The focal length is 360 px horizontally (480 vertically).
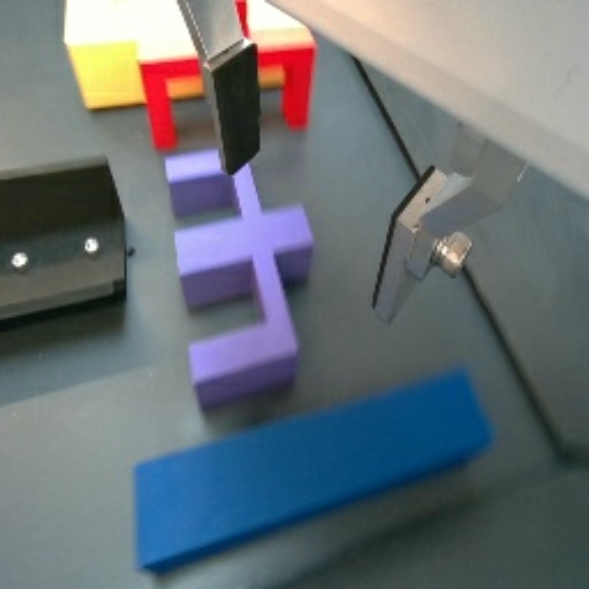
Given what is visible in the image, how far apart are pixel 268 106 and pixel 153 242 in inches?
7.02

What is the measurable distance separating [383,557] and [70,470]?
0.617 feet

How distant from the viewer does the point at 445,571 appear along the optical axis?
0.18 m

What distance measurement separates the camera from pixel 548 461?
242mm

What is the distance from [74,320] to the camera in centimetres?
26.0

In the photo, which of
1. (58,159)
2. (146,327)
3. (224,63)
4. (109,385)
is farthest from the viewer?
(58,159)

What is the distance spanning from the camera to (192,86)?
0.38 metres

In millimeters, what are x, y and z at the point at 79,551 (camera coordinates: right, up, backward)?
(-117, -108, -199)

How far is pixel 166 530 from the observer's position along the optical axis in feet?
0.57

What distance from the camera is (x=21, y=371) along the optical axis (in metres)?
0.24

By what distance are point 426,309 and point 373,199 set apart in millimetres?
98

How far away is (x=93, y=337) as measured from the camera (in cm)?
25.6

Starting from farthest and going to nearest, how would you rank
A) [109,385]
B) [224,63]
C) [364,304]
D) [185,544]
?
[364,304]
[109,385]
[185,544]
[224,63]

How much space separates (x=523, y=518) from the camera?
0.666 feet

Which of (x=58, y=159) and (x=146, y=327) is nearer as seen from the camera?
(x=146, y=327)

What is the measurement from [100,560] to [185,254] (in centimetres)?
14.8

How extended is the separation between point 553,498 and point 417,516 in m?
0.08

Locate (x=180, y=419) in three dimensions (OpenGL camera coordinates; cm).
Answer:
(-7.1, -6.2, -23.5)

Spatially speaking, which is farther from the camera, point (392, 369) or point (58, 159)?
point (58, 159)

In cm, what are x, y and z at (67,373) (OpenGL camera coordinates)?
(-15.0, -4.1, -24.3)

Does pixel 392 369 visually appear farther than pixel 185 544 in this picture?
Yes

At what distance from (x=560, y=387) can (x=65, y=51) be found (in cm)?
53.6

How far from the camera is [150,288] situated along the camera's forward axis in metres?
0.28
